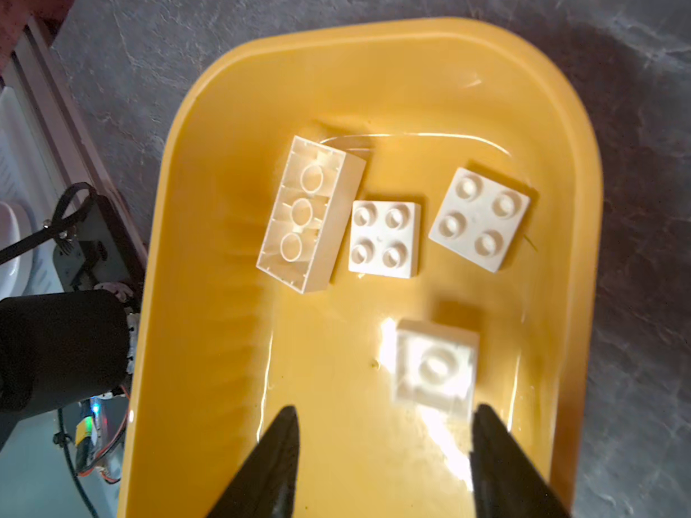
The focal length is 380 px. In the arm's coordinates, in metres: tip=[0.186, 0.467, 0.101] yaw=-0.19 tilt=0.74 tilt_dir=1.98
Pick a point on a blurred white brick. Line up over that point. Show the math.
Blurred white brick: pixel (435, 366)
Where the gripper would land: (447, 369)
Error right in the picture ≈ -0.004 m
Error up in the picture ≈ 0.001 m
Picture right, in the arm's axes = (cos(yaw), sin(yaw)) = (cos(-0.19), sin(-0.19)) = (0.982, -0.189)
Picture up, in the arm's axes = (-sin(yaw), cos(yaw)) = (0.189, 0.982)
Move = error right × picture right + error up × picture up = -0.004 × (0.982, -0.189) + 0.001 × (0.189, 0.982) = (-0.004, 0.002) m
Target = tip + move = (0.186, 0.467) + (-0.004, 0.002) = (0.182, 0.469) m
Distance to move = √((-0.004)² + 0.002²) = 0.004 m
Lined up before moving (within 0.02 m)? 0.004 < 0.02, so yes
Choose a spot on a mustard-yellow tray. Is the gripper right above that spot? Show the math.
Mustard-yellow tray: pixel (372, 62)
Where the gripper would land: (447, 369)
Error right in the picture ≈ -0.012 m
Error up in the picture ≈ 0.105 m
Picture right, in the arm's axes = (cos(yaw), sin(yaw)) = (cos(-0.19), sin(-0.19)) = (0.982, -0.189)
Picture up, in the arm's axes = (-sin(yaw), cos(yaw)) = (0.189, 0.982)
Move = error right × picture right + error up × picture up = -0.012 × (0.982, -0.189) + 0.105 × (0.189, 0.982) = (0.008, 0.105) m
Target = tip + move = (0.186, 0.467) + (0.008, 0.105) = (0.194, 0.572) m
Distance to move = √(0.008² + 0.105²) = 0.105 m
Lined up (within 0.02 m)? 0.105 ≥ 0.02, so no
